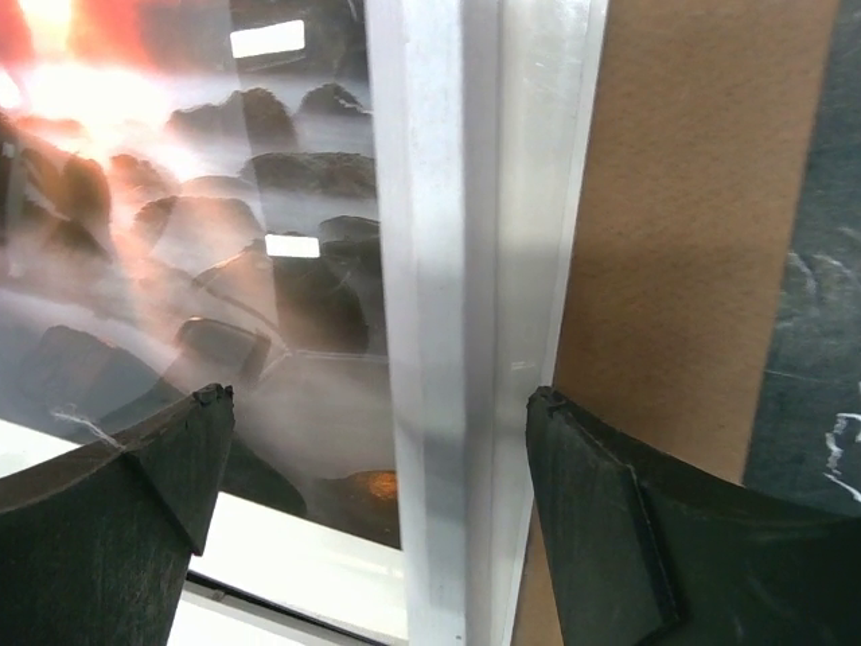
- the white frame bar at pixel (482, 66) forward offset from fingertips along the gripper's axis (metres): 0.035
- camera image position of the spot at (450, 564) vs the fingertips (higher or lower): lower
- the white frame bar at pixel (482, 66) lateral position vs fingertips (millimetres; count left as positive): -24
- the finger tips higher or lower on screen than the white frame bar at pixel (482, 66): lower
